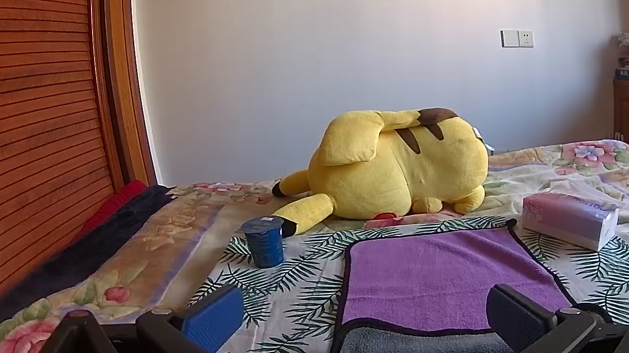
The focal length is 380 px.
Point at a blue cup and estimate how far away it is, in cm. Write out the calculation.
Pixel: (264, 242)
Edge pixels: (261, 218), (263, 268)
Apparent size = √((263 - 261)² + (268 - 218)²) = 50 px
Real size ≈ 8.0 cm
Depth = focal length · real size / apparent size = 380 · 8.0 / 50 = 60.8 cm
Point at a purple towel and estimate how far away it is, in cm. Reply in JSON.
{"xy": [441, 280], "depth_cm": 49.2}
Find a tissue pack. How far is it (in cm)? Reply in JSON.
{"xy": [570, 219], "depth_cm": 54.0}
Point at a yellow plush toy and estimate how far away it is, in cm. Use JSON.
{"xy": [395, 168], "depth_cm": 76.7}
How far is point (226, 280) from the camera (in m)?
0.54
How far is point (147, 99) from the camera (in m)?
1.70
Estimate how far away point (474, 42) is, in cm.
164.2
